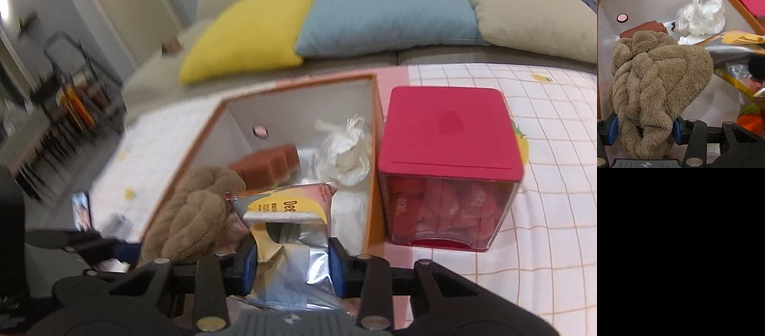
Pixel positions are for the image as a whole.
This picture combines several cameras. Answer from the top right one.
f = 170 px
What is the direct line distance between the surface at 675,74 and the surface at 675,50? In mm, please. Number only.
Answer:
22
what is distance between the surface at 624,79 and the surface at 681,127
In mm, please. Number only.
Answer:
60
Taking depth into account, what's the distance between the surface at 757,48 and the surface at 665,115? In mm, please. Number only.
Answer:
93
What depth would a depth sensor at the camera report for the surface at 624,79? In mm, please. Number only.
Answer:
128
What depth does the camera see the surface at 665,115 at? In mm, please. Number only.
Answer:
109
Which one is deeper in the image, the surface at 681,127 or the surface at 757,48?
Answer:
surface at 757,48
